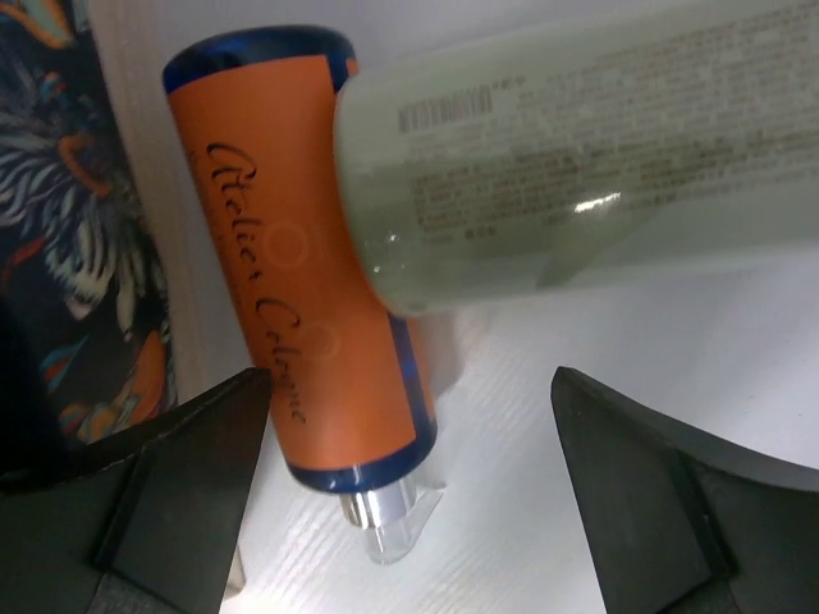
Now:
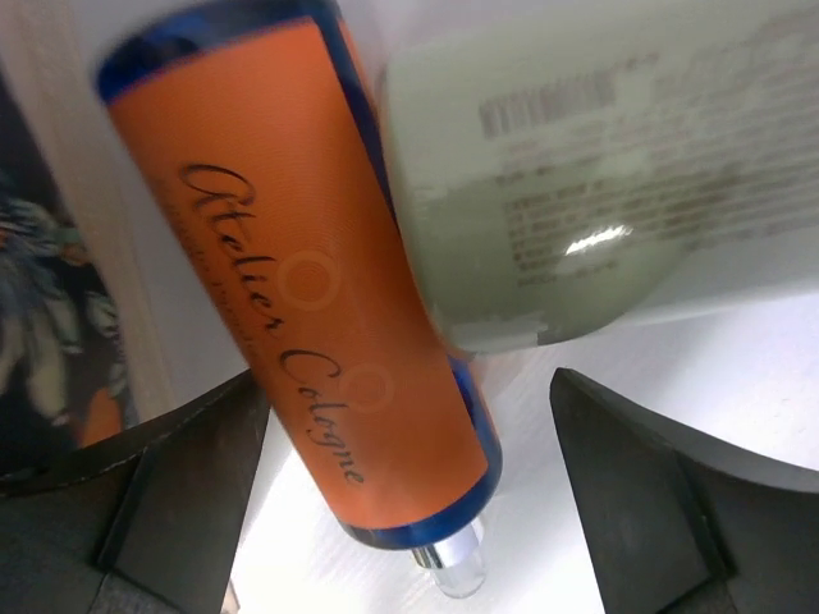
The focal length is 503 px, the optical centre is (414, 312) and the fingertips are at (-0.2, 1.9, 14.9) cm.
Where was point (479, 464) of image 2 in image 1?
[406, 428]
